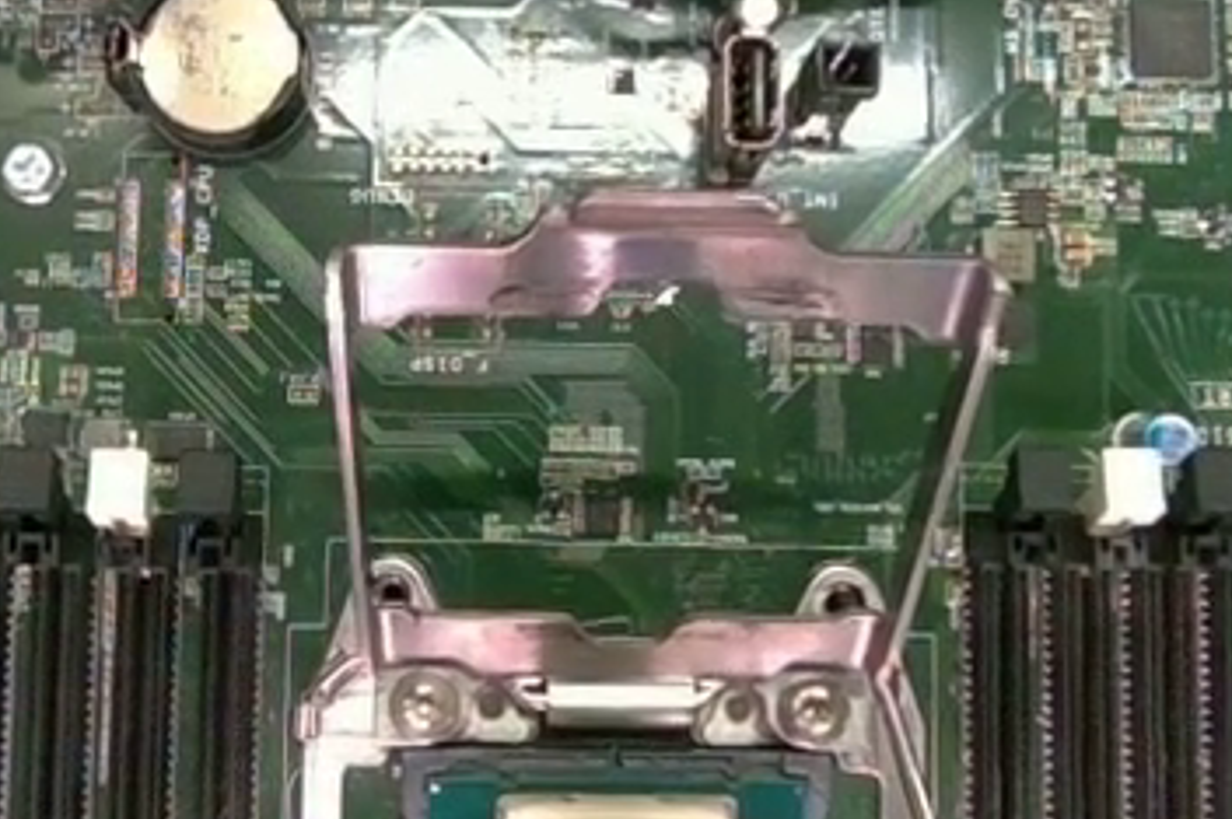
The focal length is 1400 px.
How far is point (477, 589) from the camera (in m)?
0.172
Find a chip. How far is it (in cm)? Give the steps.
Pixel: (1167, 26)
Endpoints: (1128, 38), (1216, 38)
Span in pixels = 1216 − 1128 = 88 px
Real span ≈ 1.2 cm
Distance from the camera = focal length × real span ÷ span in pixels = 1400 × 1.2 ÷ 88 = 19.1 cm
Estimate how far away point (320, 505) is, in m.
0.172
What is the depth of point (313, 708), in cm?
16.8
